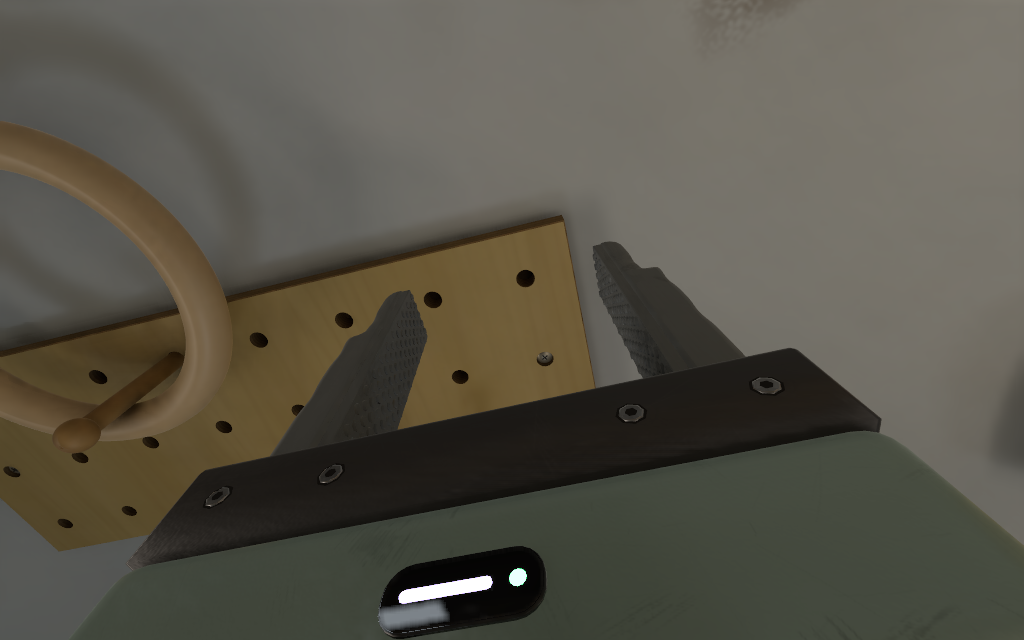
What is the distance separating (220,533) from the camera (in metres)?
0.066

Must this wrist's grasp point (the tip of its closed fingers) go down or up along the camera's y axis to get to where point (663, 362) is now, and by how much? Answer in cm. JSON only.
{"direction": "down", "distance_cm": 2.1}

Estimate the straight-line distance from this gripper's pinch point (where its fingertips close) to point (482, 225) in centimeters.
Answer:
19.4

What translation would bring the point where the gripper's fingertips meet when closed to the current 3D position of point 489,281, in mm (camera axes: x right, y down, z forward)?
(-16, -20, 171)

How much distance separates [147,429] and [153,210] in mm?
175

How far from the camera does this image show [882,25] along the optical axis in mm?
306

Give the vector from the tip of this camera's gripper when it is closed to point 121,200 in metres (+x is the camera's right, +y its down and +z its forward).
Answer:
(-0.230, -0.060, 0.072)

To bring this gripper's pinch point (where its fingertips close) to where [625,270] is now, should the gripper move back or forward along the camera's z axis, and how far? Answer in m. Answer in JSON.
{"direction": "back", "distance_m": 0.042}

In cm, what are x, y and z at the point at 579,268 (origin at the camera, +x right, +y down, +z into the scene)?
(6.0, -4.6, 38.4)

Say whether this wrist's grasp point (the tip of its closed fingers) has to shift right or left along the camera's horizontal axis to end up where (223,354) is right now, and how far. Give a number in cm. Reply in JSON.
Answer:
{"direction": "left", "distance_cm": 20.6}

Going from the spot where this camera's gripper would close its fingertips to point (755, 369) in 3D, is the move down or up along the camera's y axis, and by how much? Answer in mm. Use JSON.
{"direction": "down", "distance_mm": 19}

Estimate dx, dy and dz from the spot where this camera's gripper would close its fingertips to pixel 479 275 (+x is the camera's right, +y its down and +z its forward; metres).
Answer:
(-0.024, -0.025, 0.169)

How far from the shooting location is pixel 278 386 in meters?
0.400

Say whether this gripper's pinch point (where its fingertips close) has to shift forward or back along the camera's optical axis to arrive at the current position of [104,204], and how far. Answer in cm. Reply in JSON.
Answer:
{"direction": "forward", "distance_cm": 7.0}

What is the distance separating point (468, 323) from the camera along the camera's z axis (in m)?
0.374

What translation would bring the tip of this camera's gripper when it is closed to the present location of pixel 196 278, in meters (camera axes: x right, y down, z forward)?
(-0.204, -0.016, 0.096)

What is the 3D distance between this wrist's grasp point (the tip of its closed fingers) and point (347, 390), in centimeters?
8.5

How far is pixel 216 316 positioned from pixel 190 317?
14mm

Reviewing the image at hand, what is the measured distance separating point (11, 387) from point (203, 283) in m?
0.194

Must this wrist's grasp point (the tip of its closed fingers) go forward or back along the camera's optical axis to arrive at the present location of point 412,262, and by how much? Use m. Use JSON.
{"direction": "forward", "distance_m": 0.163}
